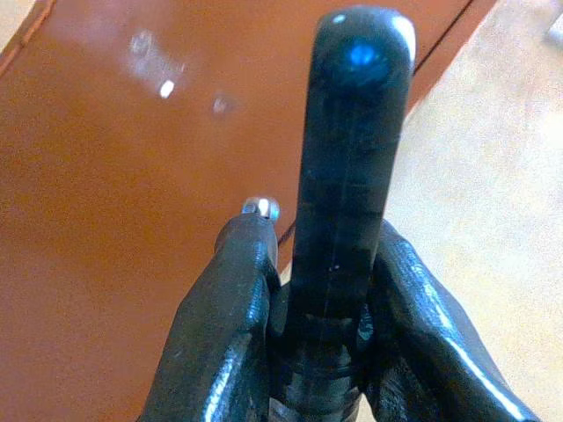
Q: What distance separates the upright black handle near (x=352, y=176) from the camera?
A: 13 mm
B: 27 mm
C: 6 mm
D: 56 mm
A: D
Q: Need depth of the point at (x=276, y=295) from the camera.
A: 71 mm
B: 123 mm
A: A
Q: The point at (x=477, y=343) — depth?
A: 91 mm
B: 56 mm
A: B
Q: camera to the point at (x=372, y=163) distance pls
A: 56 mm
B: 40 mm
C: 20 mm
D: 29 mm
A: A
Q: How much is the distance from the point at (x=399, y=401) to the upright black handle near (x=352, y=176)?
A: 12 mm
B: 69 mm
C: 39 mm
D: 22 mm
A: C
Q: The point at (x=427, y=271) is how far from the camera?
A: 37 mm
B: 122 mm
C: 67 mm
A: C
